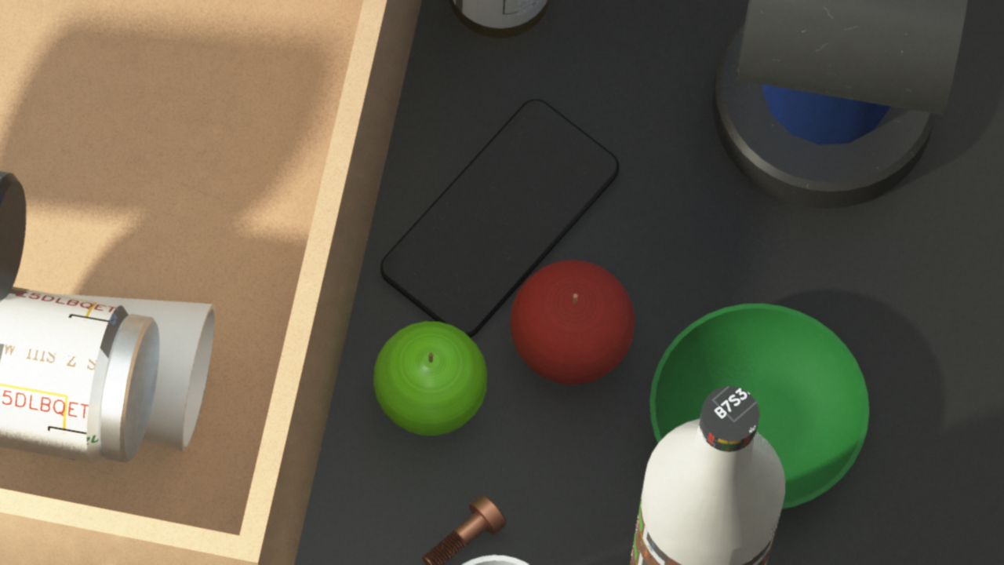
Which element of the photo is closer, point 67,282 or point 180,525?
point 180,525

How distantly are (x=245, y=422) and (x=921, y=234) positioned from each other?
420 mm

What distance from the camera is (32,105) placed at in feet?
8.642

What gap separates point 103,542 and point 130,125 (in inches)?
14.99

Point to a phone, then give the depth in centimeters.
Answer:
(500, 217), 261.0 centimeters

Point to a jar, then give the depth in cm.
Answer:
[74,376], 240.5 cm

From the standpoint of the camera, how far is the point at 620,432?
8.438ft

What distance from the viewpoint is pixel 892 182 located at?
261.6 cm

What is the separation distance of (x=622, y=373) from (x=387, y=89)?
0.721 feet

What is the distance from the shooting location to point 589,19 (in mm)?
2666

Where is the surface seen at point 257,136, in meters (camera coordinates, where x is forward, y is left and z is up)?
(2.630, 0.147, 0.087)

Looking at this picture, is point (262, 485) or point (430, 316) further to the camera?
point (430, 316)

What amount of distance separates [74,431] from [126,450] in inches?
1.34

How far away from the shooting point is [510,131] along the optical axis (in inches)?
103.53

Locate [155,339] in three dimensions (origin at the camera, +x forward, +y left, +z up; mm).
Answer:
(2461, 194, -32)

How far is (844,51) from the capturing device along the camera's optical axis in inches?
89.90

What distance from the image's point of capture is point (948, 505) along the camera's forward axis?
2.560 meters

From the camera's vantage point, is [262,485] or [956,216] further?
[956,216]

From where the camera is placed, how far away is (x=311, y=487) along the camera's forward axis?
8.370 ft
